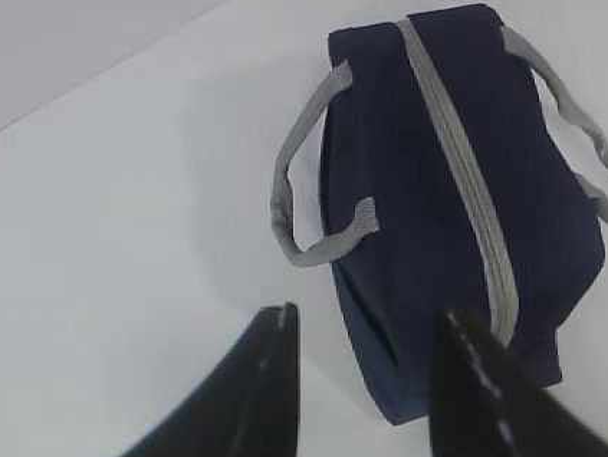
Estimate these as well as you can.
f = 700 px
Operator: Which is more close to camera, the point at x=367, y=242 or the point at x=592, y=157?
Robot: The point at x=367, y=242 is nearer.
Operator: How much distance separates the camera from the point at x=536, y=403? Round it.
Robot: Depth: 3 inches.
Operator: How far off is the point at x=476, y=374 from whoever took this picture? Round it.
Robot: Roughly 4 inches from the viewpoint.
